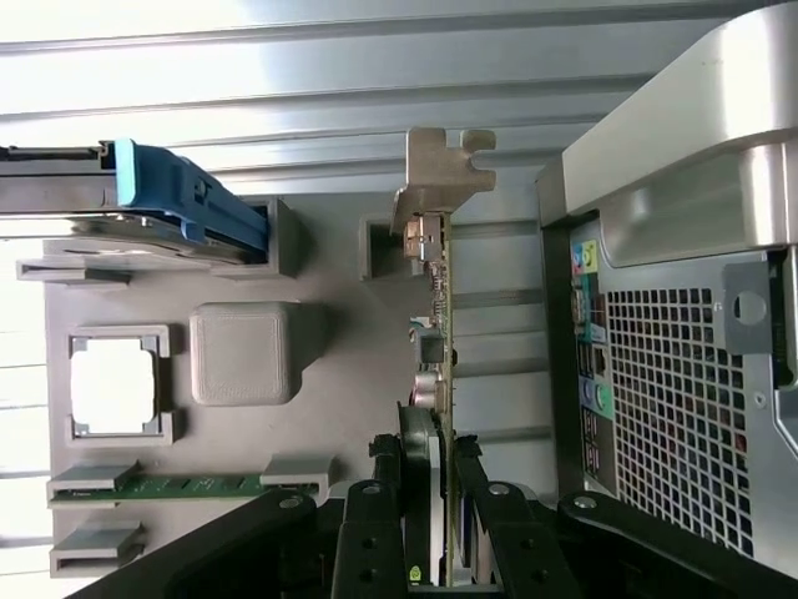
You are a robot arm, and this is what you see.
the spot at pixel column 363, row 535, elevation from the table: 194 mm.
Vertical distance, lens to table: 282 mm.
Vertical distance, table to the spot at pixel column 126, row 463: 0 mm.
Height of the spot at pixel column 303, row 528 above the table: 184 mm.
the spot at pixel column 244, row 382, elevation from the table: 144 mm.
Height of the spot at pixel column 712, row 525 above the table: 121 mm.
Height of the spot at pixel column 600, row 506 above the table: 181 mm.
